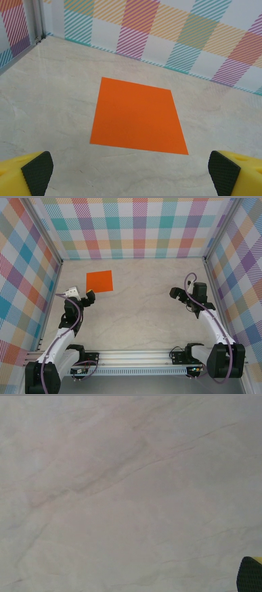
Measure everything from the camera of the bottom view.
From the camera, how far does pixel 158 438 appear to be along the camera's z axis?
0.847 ft

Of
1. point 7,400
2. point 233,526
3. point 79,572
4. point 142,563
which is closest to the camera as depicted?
point 233,526

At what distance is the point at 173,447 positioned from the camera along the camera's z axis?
0.250 m

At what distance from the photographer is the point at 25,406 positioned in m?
0.349

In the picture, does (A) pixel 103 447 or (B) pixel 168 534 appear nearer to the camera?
(B) pixel 168 534

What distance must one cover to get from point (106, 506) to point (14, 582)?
14.1 cm

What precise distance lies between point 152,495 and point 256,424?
10.5cm

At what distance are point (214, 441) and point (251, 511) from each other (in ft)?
0.214

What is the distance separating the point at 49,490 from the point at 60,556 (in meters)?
0.076

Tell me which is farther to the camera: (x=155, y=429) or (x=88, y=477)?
(x=88, y=477)

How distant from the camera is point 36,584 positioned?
0.282 metres

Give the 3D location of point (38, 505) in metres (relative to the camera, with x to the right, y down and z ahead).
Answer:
(-0.107, 0.013, 0.303)

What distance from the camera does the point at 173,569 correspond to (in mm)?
230

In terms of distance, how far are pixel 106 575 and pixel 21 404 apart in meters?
0.260

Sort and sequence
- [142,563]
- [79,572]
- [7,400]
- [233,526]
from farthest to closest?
[7,400]
[79,572]
[142,563]
[233,526]

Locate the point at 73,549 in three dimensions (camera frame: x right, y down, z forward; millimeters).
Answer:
(-59, 57, 272)

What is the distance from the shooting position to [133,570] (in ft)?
0.797

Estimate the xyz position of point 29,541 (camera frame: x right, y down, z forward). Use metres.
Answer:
(-0.115, 0.054, 0.297)

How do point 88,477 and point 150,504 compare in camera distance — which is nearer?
point 150,504

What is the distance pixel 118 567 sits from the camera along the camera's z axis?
249 millimetres

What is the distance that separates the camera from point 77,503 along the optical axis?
0.281 m

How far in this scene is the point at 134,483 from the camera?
0.259 metres

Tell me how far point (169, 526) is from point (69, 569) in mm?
111
